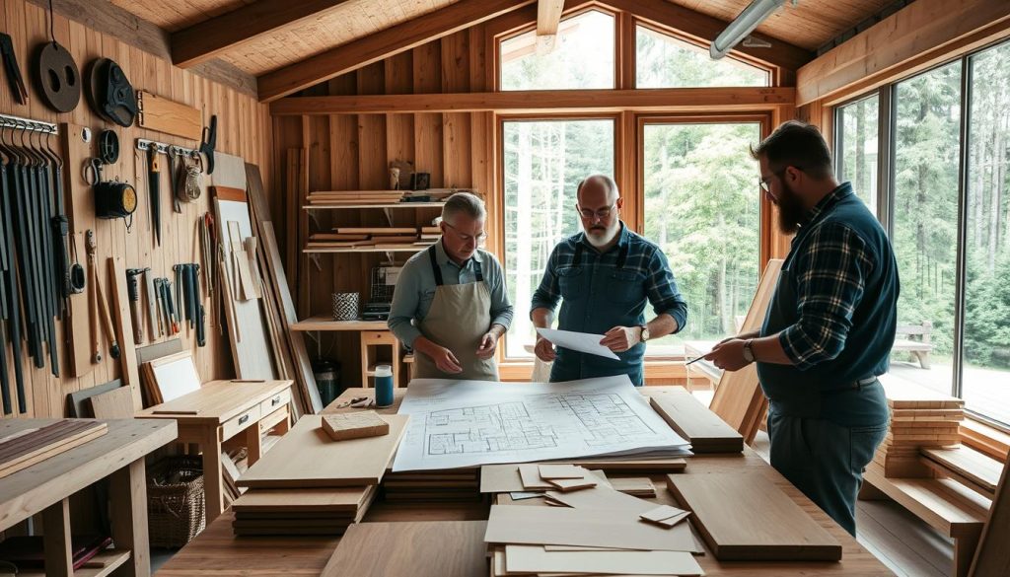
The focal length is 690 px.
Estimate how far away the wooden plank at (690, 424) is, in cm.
193.2
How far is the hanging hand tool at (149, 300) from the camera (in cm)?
379.2
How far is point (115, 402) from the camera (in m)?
3.395
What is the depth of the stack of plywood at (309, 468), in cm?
147.7
